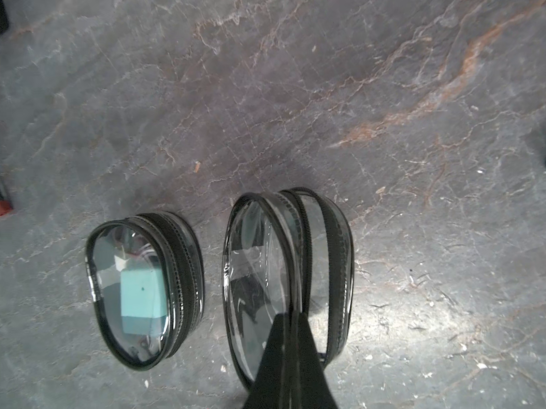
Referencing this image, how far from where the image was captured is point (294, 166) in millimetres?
169

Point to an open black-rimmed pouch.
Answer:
(259, 255)

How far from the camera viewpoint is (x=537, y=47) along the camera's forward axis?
0.409ft

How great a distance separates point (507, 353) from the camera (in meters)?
0.142

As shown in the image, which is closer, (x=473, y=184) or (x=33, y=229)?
(x=473, y=184)

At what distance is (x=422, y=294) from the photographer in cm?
15.3

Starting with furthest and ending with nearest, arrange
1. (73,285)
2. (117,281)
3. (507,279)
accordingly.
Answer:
(73,285)
(117,281)
(507,279)

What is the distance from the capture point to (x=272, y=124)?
17.1 cm

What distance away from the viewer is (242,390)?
19.5cm

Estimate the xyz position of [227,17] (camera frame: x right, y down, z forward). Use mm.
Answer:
(-34, -133, 173)

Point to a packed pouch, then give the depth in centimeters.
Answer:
[134,283], 17.6 centimeters

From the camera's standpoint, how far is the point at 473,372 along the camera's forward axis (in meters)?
0.148

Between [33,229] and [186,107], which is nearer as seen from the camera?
[186,107]

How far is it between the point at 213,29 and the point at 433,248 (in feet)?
0.723

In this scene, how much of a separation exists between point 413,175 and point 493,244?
0.065 metres

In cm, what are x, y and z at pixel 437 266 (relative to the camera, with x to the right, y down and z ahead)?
(11.2, 3.9, 14.9)

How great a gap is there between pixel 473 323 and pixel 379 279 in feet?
0.212

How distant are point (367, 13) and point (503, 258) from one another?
6.93 inches

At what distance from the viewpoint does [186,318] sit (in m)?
0.178
